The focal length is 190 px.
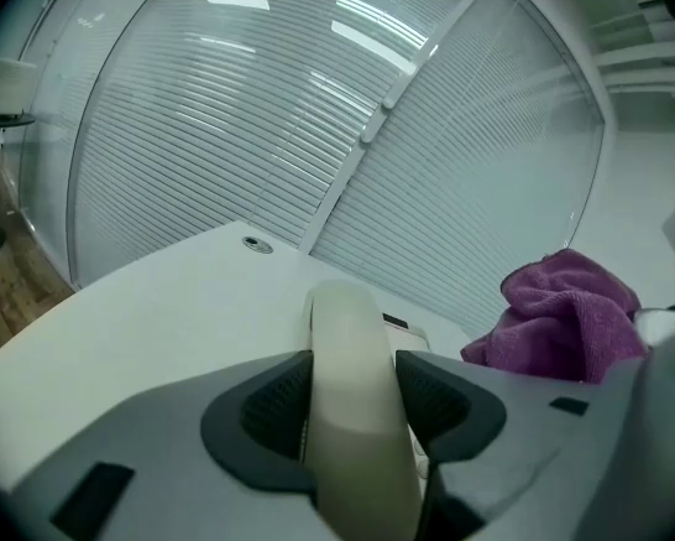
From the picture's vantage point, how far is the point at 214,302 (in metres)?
0.205

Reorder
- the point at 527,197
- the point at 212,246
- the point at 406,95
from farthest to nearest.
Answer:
the point at 527,197 → the point at 406,95 → the point at 212,246

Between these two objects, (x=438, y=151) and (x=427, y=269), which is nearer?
(x=438, y=151)

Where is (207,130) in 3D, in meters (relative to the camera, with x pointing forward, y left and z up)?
(0.374, 0.357, 0.361)

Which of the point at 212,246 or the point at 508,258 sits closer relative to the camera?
the point at 212,246

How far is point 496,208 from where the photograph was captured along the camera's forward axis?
48.5 centimetres

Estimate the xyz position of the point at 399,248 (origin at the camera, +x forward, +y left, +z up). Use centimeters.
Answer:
(53.5, -18.6, 6.6)

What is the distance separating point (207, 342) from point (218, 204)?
1.417 feet

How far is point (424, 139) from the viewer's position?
411 millimetres

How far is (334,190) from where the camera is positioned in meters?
0.436

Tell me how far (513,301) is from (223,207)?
1.951 feet

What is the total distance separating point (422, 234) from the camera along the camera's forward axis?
20.46 inches

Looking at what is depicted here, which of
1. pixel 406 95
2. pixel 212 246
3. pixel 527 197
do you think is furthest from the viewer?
pixel 527 197

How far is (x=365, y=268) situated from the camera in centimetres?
55.6

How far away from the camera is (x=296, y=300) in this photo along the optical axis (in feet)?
0.979

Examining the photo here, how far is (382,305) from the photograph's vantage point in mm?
476

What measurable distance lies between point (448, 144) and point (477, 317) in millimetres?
680

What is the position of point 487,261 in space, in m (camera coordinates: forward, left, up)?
(0.561, -0.549, 0.026)

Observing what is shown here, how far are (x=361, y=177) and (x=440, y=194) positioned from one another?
24.2cm

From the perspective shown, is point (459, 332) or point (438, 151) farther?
point (459, 332)

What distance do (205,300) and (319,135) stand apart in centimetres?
43.2

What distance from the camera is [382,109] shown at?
1.164 ft

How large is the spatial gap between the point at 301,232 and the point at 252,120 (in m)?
0.320
